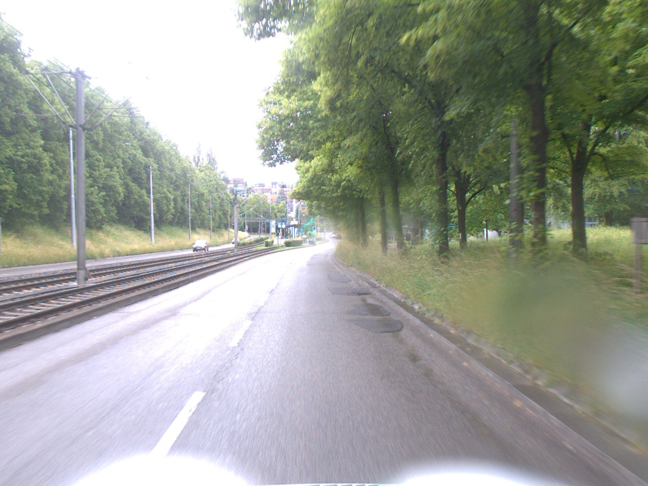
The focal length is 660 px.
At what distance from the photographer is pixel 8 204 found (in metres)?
45.8

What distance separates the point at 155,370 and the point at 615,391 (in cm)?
504

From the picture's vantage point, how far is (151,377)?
7470 millimetres

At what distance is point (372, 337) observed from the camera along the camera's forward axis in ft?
35.5

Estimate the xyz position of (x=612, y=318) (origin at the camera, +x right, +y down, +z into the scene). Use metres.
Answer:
(2.44, 0.61, 5.60)

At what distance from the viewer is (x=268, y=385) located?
23.2ft

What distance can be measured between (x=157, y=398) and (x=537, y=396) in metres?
3.65

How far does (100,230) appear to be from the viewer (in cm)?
7230

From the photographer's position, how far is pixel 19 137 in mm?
50261

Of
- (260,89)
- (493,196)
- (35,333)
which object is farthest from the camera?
(493,196)

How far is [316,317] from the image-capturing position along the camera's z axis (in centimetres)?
1327

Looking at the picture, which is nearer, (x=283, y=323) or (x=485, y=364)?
(x=485, y=364)

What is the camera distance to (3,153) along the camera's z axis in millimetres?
44915

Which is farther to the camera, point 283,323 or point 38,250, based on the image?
point 38,250

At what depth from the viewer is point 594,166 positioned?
2757 cm

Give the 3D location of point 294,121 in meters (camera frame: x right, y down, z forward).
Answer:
(-1.08, -4.16, 23.83)

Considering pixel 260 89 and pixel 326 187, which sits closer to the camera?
pixel 260 89

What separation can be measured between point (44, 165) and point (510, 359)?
163ft

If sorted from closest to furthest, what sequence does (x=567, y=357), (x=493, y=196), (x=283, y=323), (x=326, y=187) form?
(x=567, y=357) < (x=283, y=323) < (x=326, y=187) < (x=493, y=196)

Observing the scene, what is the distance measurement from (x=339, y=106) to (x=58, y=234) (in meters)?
44.9

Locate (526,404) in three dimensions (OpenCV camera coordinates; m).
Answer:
(1.93, 1.47, 6.32)

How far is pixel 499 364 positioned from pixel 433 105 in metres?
10.4

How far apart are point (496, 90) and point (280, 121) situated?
48.3ft
